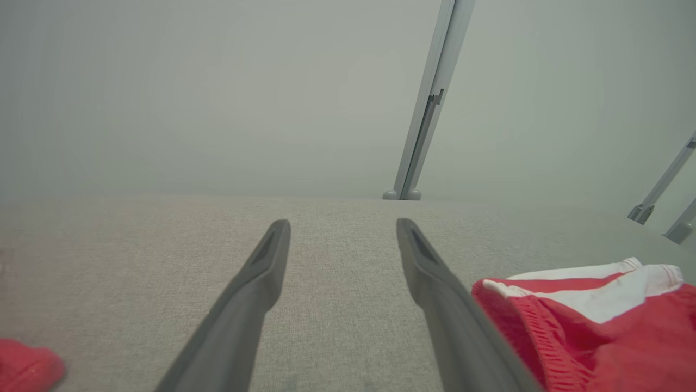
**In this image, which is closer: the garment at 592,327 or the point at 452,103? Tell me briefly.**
I'd say the garment at 592,327.

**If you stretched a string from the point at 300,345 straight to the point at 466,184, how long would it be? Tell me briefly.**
Looks like 71.6 centimeters.

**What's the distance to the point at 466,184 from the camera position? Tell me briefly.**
Estimated at 76.9 centimeters.

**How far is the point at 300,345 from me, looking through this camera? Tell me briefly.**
The camera is 18.4 centimeters from the point at 300,345.

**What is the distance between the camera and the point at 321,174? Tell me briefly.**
I'd say 64.9 centimeters.

